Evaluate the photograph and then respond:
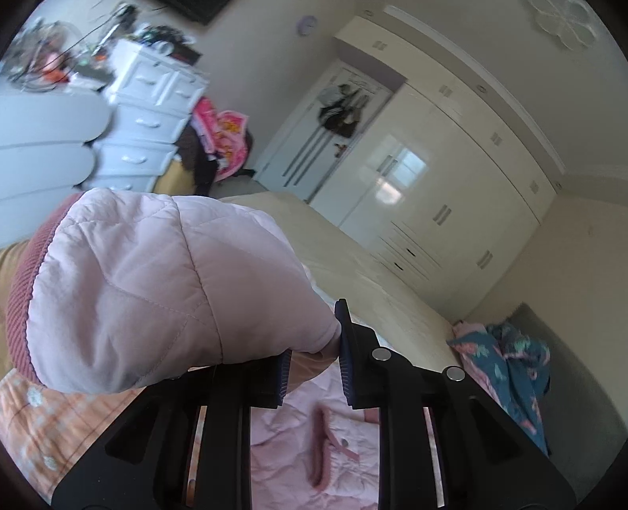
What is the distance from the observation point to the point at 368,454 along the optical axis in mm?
267

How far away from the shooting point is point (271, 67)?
5.725ft

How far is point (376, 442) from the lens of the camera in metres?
0.293

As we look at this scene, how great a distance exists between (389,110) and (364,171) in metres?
0.733

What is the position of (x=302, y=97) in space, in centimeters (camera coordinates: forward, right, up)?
(273.1, -14.6, 206.1)

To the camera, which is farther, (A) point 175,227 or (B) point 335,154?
(B) point 335,154

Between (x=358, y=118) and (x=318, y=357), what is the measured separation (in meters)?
3.100

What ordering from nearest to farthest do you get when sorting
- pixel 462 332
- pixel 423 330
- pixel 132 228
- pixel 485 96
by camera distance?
pixel 132 228
pixel 423 330
pixel 462 332
pixel 485 96

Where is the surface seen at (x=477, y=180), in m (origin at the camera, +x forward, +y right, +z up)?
(2.134, 1.779, 0.801)

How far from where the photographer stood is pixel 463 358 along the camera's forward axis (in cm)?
105.3

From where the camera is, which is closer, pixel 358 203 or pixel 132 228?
pixel 132 228

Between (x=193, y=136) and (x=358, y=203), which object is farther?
(x=358, y=203)

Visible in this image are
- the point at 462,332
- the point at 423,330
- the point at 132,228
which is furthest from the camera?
the point at 462,332

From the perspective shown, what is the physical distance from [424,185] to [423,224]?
16.35 inches

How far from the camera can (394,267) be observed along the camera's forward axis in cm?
260.6

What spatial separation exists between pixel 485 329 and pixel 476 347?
347 millimetres

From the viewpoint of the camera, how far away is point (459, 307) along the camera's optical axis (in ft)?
8.382

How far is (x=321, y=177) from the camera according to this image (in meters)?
2.959

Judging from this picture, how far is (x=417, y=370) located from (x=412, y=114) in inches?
106.98

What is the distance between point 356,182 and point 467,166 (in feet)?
4.158

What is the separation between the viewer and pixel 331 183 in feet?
8.212

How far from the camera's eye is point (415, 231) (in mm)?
2451

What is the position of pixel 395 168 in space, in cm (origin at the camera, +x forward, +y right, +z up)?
(231.7, 84.6, 89.2)
